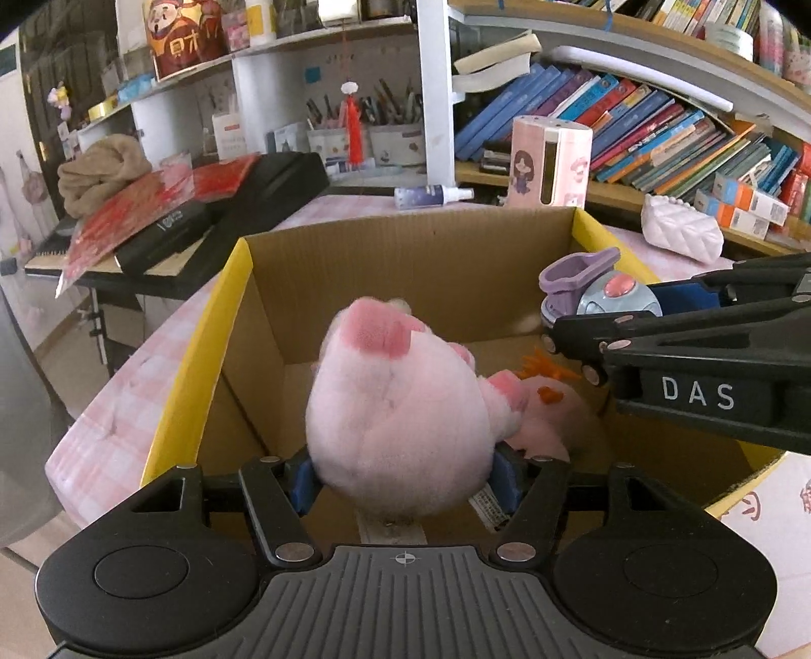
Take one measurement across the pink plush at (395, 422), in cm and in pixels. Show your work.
Real span ~ 5.9 cm
Opposite edges: (347, 497), (447, 342)
Span in the image = sqrt((447 - 347)**2 + (497 - 342)**2) = 184 px
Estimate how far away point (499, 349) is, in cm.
30.2
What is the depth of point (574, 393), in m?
0.200
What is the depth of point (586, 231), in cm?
22.9
